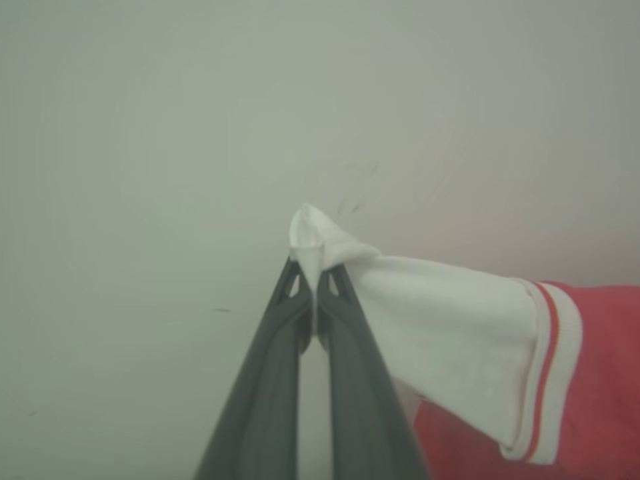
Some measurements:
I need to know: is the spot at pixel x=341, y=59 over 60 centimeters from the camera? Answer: No
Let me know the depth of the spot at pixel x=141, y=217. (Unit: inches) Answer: About 10.4 inches
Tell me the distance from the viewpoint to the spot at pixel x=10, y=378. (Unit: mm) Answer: About 330 millimeters
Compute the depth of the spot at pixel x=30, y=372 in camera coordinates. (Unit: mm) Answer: About 329 millimeters
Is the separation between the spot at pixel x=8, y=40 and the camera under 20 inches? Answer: Yes
